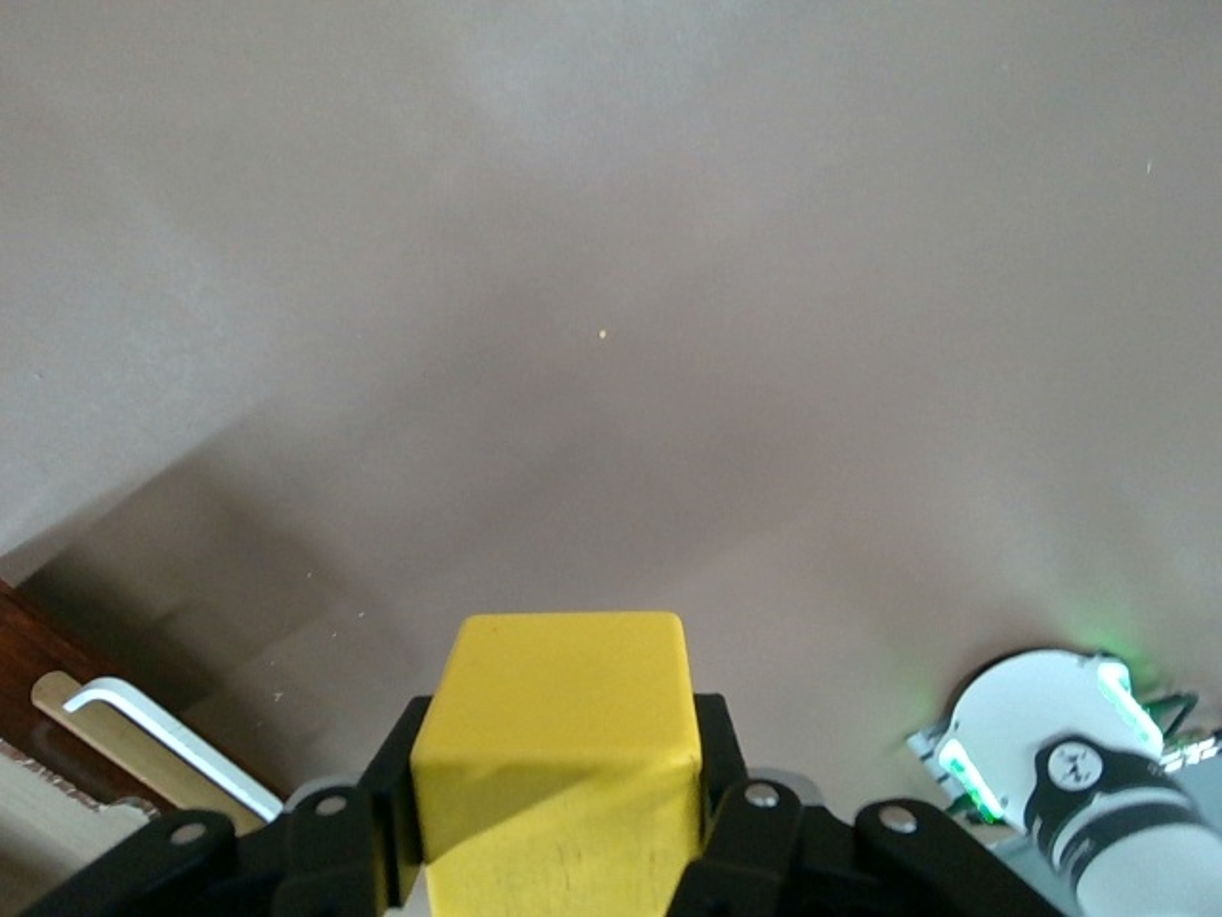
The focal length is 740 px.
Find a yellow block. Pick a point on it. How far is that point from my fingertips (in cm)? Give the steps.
Where the fingertips would meet: pixel (567, 730), depth ≈ 16.4 cm
Yellow block: pixel (558, 746), depth ≈ 12.7 cm
Forward = object depth - fingertip depth = 12.7 - 16.4 = -3.7 cm
Right of the fingertips ≈ 0.1 cm
Down from the fingertips ≈ -1.1 cm
Total distance = √(forward² + right² + down²) = √((-3.7)² + 0.1² + (-1.1)²) = 3.9 cm
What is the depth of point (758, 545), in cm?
61.6
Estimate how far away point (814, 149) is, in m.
0.48
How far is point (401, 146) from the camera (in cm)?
47.4
